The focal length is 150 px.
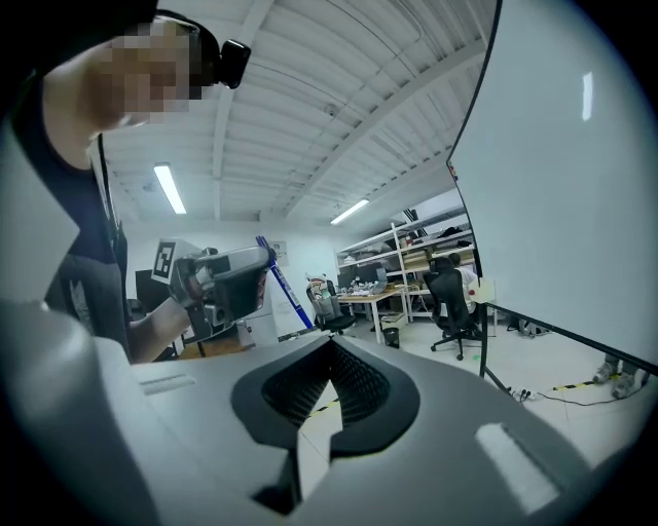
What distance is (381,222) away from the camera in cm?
399.7

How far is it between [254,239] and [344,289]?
213.8 cm

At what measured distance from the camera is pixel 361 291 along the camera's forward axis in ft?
9.178

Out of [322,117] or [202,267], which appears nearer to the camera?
[202,267]

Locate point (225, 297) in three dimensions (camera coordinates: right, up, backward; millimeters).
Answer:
(-144, -51, -183)

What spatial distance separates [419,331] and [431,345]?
50.2cm

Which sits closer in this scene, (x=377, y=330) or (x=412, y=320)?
(x=377, y=330)

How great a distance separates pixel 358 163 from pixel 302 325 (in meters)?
3.268

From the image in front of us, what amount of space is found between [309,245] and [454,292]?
10.051 ft

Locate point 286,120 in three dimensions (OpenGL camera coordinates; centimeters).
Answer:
(-50.1, 152.0, -132.7)

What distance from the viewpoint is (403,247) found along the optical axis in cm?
274.7

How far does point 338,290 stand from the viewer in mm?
3670

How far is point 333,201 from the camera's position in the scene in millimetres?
3369

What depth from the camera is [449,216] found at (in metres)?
2.353

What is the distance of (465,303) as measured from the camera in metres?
1.276

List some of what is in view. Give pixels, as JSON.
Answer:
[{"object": "marker", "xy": [287, 292]}]

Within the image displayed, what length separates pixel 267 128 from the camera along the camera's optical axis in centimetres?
137.6

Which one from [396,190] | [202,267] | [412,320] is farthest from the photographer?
[396,190]
